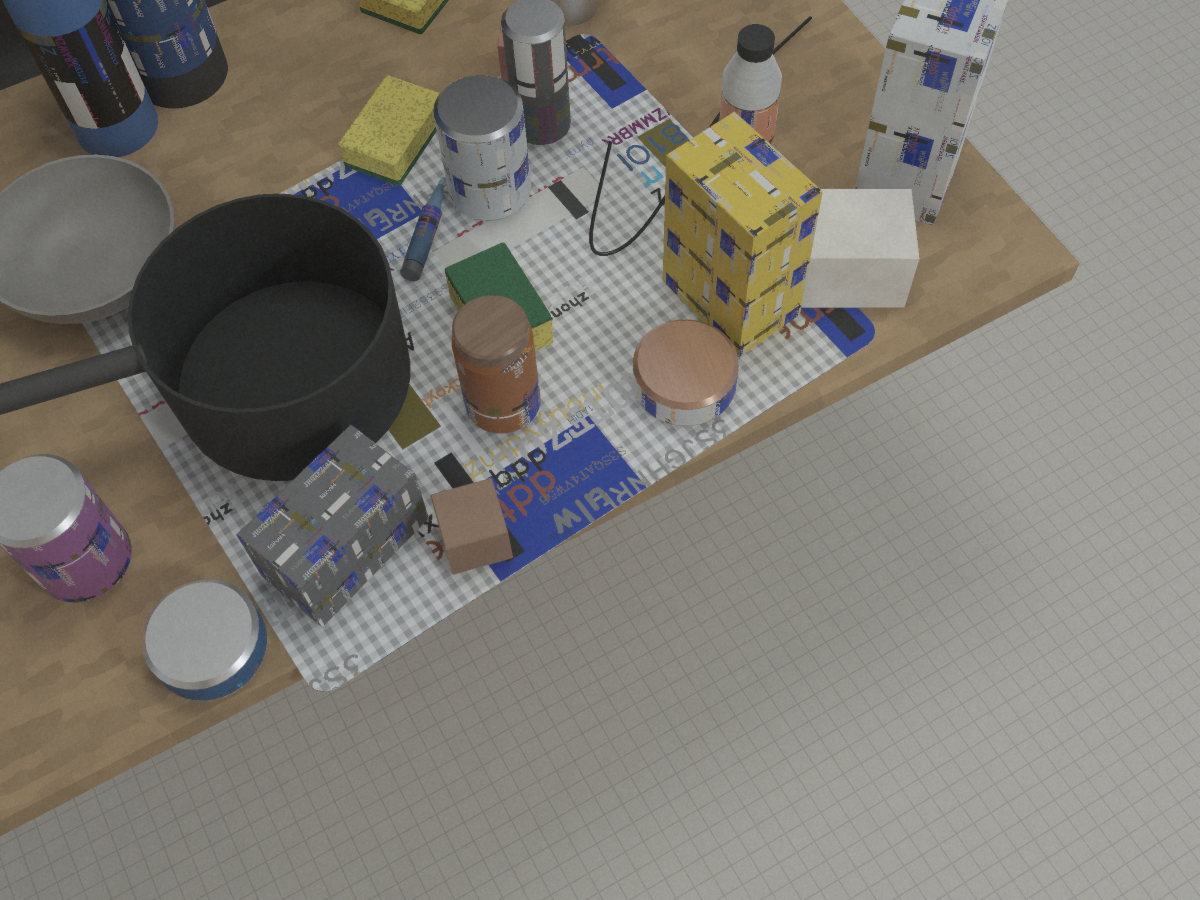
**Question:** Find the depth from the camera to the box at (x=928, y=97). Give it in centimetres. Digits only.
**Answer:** 106.6

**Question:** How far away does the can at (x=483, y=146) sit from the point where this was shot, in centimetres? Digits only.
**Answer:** 111.2

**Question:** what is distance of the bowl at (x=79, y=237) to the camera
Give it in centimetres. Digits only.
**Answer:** 119.8

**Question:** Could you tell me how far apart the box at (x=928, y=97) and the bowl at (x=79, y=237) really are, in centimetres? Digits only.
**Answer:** 73.3

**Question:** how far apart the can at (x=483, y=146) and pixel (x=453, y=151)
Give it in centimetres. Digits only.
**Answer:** 3.0

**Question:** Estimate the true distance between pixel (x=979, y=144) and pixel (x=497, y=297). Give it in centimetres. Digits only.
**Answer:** 121.6

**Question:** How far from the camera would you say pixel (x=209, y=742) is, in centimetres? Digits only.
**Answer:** 160.2

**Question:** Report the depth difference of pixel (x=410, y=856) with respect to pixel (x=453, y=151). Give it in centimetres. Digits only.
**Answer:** 40.8

